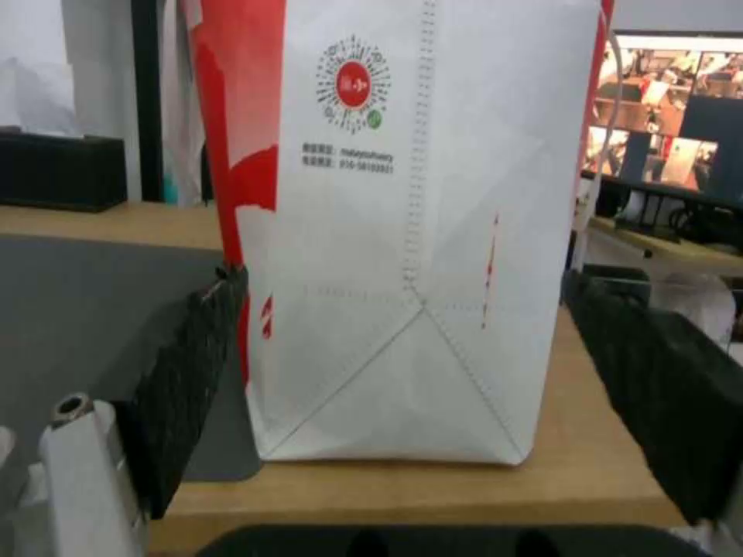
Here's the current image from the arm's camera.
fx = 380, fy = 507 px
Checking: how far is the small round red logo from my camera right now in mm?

In camera coordinates, the small round red logo has a depth of 226 millimetres.

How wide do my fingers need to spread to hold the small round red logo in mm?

A grasp on the small round red logo requires a jaw opening of about 21 millimetres.

